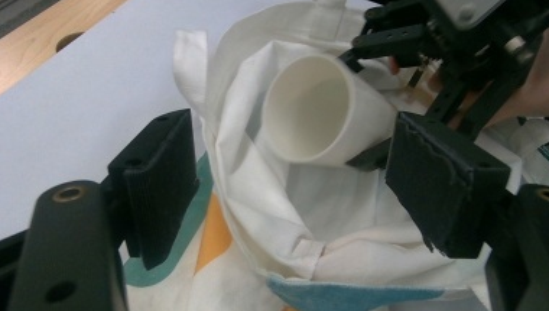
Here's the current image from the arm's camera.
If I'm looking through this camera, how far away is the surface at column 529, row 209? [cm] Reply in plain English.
The z-distance from the camera to the surface at column 529, row 209 is 6.8 cm.

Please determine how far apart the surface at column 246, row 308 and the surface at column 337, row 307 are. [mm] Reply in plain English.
The direct distance between the surface at column 246, row 308 and the surface at column 337, row 307 works out to 56 mm.

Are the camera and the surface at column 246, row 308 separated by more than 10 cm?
Yes.

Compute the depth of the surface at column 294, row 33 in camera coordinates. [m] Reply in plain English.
The surface at column 294, row 33 appears at a camera distance of 0.284 m.

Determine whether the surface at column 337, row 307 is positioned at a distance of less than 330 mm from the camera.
Yes.

